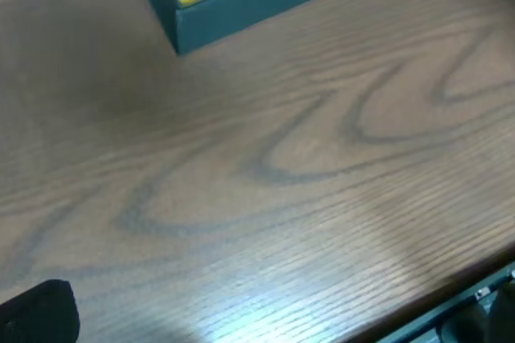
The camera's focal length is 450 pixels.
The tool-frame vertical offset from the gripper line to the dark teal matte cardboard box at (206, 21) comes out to 0.4cm up.
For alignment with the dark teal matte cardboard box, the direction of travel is left.
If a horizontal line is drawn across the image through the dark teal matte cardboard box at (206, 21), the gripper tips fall below it.
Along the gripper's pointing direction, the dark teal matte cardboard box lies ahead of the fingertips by 30.0cm.
